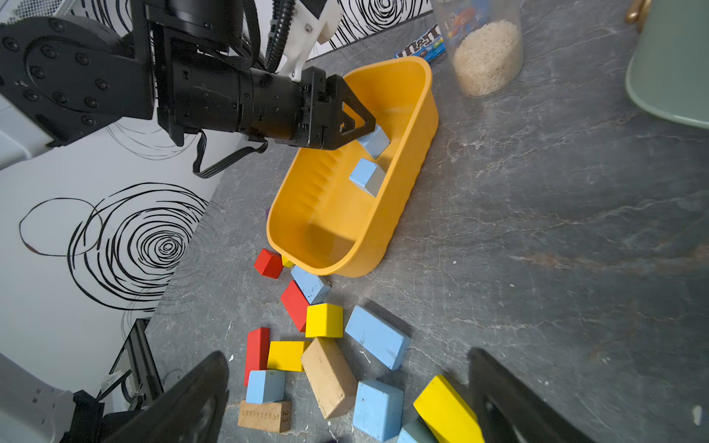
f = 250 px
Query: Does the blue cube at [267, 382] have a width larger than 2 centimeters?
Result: Yep.
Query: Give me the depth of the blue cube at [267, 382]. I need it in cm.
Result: Approximately 27.6 centimeters.
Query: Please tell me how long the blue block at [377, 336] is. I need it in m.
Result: Somewhere around 0.062 meters.
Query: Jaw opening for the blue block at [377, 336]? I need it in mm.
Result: That'd be about 30 millimeters.
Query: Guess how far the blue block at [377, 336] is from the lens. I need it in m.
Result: 0.232 meters, roughly.
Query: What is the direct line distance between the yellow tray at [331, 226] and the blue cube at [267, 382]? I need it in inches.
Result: I get 7.3 inches.
